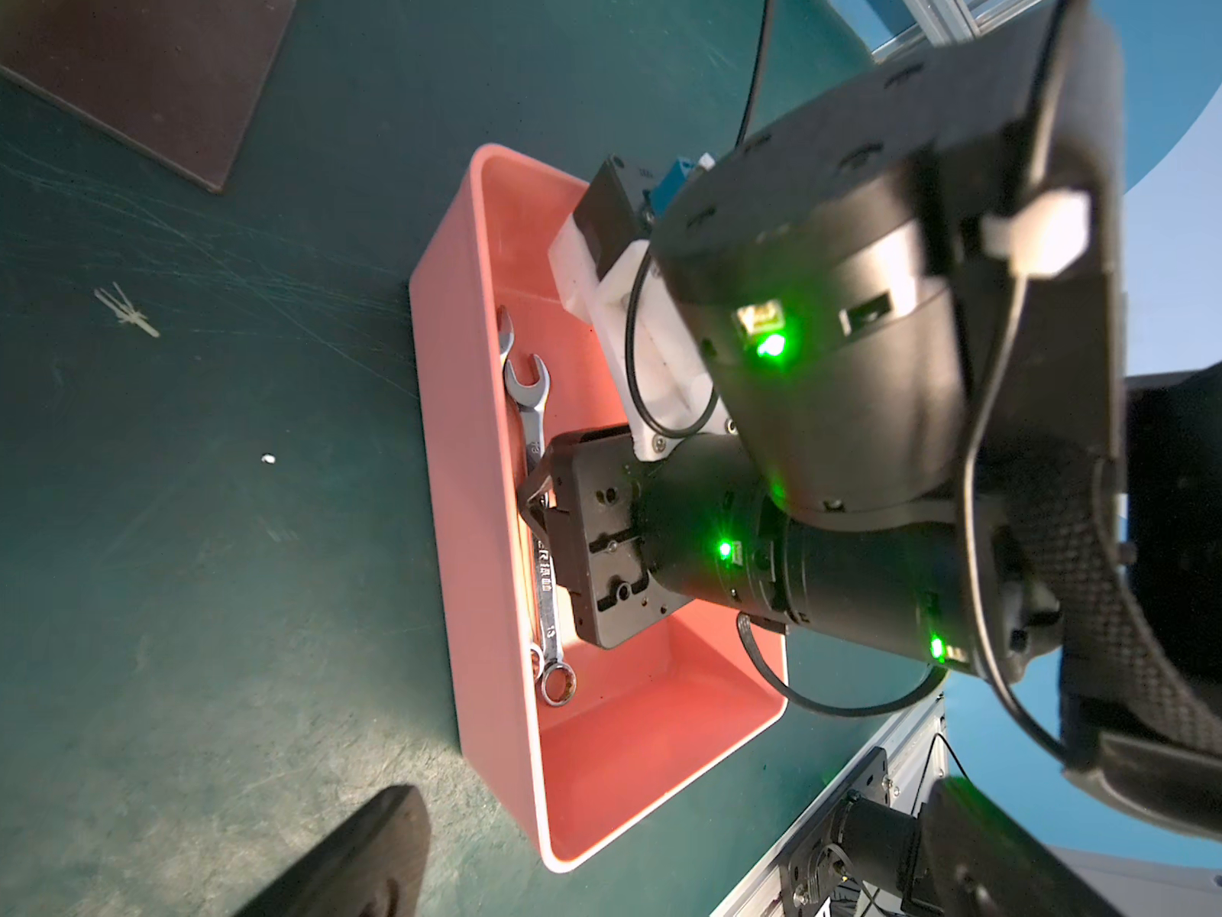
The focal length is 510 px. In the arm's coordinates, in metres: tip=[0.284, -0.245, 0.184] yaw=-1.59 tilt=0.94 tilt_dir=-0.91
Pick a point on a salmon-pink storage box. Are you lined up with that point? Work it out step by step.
Salmon-pink storage box: pixel (473, 604)
Going straight down, the gripper lands at: (381, 625)
Offset right in the picture ≈ 0.019 m
Offset up in the picture ≈ 0.010 m
Picture right, in the arm's axes = (cos(yaw), sin(yaw)) = (cos(-1.59), sin(-1.59)) = (-0.019, -1.000)
Picture up, in the arm's axes = (-sin(yaw), cos(yaw)) = (1.000, -0.019)
Move = offset right × picture right + offset up × picture up = 0.019 × (-0.019, -1.000) + 0.010 × (1.000, -0.019) = (0.010, -0.019) m
New position = tip + move = (0.284, -0.245) + (0.010, -0.019) = (0.294, -0.264) m
Length of the move = √(0.010² + (-0.019)²) = 0.021 m
Lined up (within 0.02 m)? 0.021 ≥ 0.02, so no
